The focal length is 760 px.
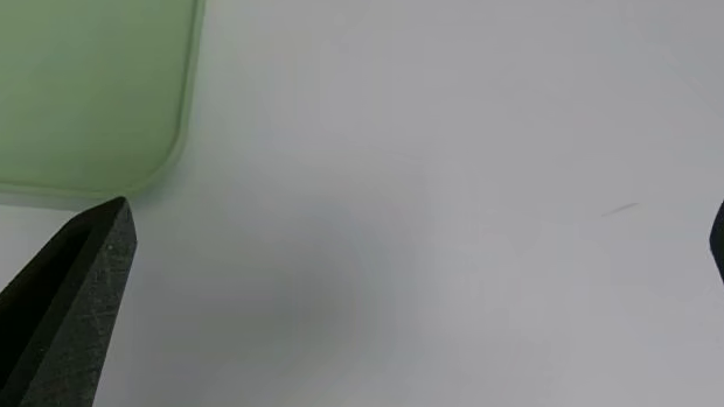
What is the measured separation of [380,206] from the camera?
33.8 centimetres

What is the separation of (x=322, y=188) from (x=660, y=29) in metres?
0.18

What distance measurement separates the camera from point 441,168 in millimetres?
344

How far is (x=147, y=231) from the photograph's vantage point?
0.33 m

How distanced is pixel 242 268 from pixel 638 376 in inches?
6.96

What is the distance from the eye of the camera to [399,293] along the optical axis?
32.8 centimetres

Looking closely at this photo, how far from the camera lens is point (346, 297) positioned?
32.6cm

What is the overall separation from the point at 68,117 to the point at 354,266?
0.14 m

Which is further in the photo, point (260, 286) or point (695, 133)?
point (695, 133)

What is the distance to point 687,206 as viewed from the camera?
1.127 ft

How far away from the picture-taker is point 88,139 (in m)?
0.34

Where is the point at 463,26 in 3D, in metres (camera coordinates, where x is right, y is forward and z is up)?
(0.048, 0.364, 0.083)

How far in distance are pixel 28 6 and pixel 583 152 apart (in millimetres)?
265

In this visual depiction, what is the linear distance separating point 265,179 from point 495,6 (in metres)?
0.14

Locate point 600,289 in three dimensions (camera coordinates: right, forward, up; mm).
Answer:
(105, 331, -38)

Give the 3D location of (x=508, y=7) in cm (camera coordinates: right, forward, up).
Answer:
(7.0, 36.7, 9.3)

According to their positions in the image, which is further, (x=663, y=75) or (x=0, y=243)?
(x=663, y=75)

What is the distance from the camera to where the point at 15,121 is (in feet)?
1.12

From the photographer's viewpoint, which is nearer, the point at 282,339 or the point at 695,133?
the point at 282,339

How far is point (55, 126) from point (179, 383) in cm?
12.9

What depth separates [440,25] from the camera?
0.36m
